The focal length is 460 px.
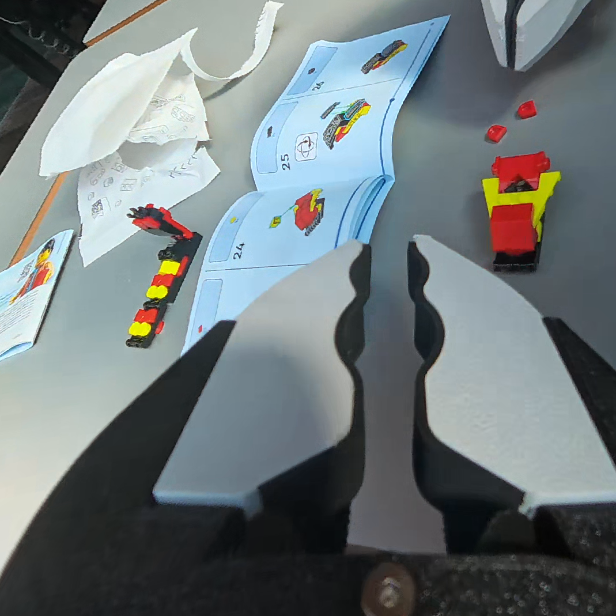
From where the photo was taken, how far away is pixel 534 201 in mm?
164

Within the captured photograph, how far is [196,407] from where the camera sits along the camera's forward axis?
8.1cm

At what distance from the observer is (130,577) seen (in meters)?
0.062

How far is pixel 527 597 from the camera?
1.89 inches

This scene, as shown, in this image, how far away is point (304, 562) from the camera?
55 millimetres

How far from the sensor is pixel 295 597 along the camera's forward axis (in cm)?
5.2

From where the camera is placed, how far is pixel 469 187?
0.673 ft

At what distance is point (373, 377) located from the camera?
19.7 cm

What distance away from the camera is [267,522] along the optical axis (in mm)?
63
